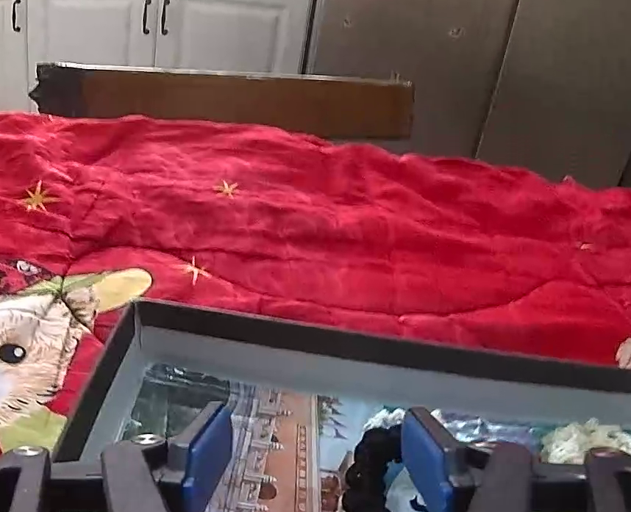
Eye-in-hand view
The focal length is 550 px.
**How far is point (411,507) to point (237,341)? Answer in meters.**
Approx. 0.10 m.

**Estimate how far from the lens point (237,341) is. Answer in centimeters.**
Approx. 23 cm.

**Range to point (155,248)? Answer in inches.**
Approx. 13 in.

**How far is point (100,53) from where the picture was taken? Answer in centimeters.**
Approx. 153 cm.

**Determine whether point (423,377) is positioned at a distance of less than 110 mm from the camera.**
No.

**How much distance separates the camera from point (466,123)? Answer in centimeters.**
Approx. 130 cm.

